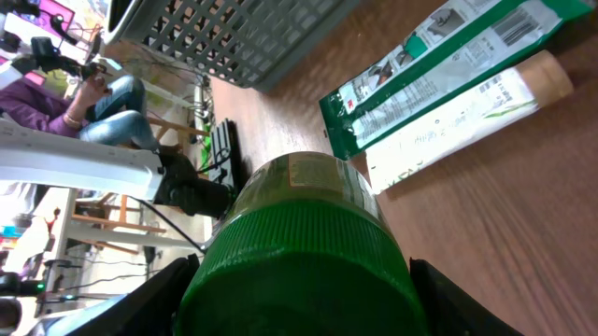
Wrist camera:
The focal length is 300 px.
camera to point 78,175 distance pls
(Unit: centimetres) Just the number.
39.5
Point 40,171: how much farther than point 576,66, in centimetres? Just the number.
7.4
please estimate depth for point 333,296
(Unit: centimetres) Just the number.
7.0
